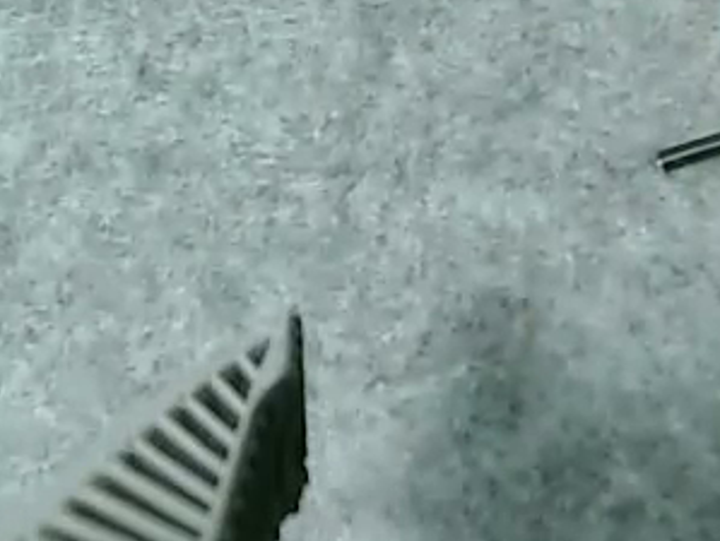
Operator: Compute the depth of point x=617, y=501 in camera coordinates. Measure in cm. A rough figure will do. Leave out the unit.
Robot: 15
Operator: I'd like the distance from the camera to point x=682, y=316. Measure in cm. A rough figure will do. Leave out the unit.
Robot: 15
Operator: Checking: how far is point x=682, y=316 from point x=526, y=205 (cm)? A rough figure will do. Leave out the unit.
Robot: 3
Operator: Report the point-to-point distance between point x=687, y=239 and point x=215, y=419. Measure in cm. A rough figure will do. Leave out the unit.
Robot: 8
